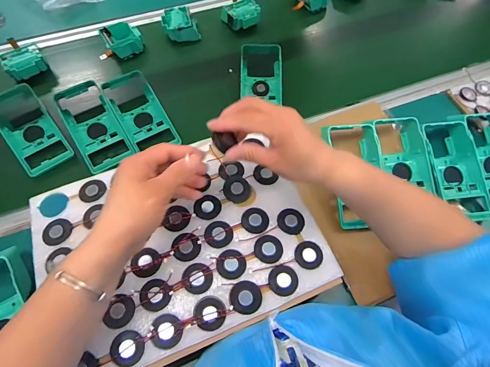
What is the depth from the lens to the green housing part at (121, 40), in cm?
69.1
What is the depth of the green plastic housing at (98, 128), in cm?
57.2
